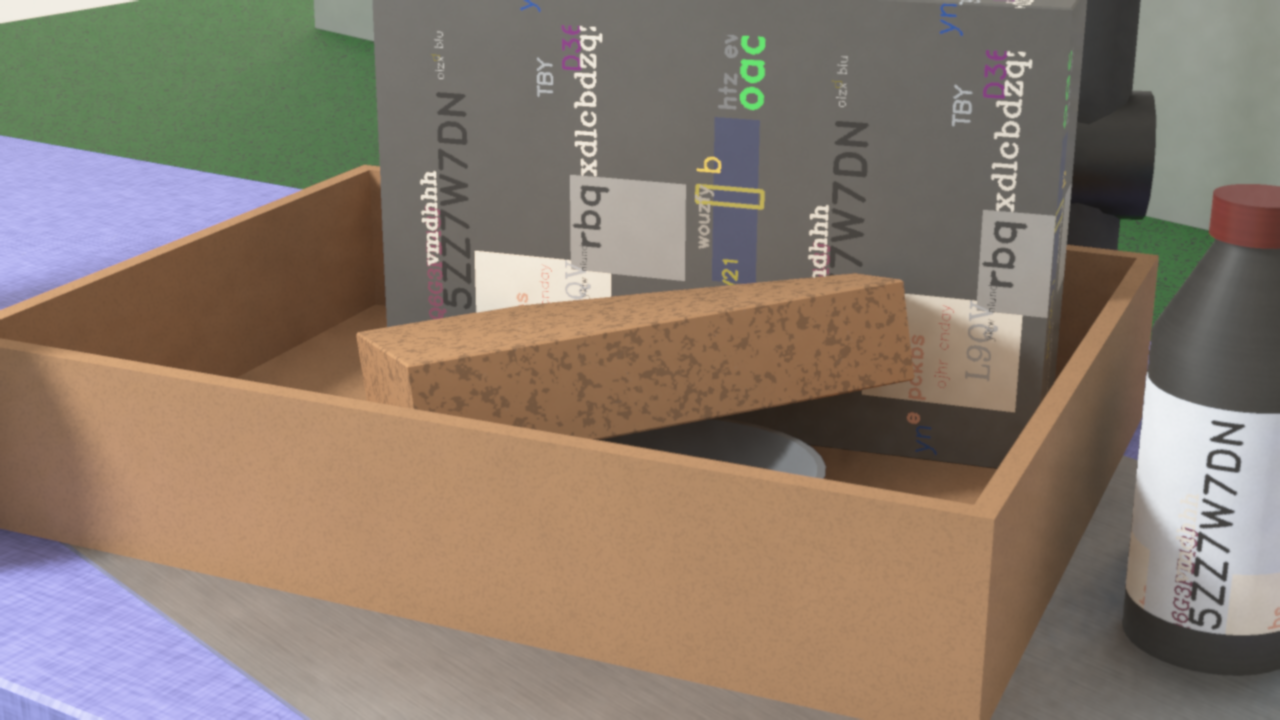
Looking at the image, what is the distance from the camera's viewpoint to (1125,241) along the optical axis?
11.351 feet

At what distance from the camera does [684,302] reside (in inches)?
28.49

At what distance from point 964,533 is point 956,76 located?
0.766 feet

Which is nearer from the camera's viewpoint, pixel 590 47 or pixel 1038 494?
pixel 1038 494

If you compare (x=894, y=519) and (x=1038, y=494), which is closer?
(x=894, y=519)

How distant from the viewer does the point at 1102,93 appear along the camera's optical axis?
0.828 metres

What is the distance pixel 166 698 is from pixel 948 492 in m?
0.314

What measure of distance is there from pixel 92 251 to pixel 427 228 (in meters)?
0.349

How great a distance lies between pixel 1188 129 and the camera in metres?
3.522

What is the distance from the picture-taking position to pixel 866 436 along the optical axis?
2.506 ft

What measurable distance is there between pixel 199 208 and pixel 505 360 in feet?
1.829

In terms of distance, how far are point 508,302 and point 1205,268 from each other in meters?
0.323

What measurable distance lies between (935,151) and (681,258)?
0.117 m

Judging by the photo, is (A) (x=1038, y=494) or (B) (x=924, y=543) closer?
(B) (x=924, y=543)

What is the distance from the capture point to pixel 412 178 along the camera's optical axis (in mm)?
794

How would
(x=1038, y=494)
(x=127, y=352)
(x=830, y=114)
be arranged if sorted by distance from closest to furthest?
(x=1038, y=494) < (x=830, y=114) < (x=127, y=352)

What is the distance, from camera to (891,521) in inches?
21.44

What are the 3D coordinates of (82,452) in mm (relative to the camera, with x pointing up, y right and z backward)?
(-34, -204, -670)

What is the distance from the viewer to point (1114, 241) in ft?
2.823

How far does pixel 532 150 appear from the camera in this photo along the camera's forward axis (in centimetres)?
77.1

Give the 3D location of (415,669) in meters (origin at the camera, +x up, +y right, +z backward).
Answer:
(-0.101, -0.073, -0.599)

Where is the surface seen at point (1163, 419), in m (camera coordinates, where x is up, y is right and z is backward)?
(-0.019, 0.168, -0.586)

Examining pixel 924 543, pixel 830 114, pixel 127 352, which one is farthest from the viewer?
pixel 127 352
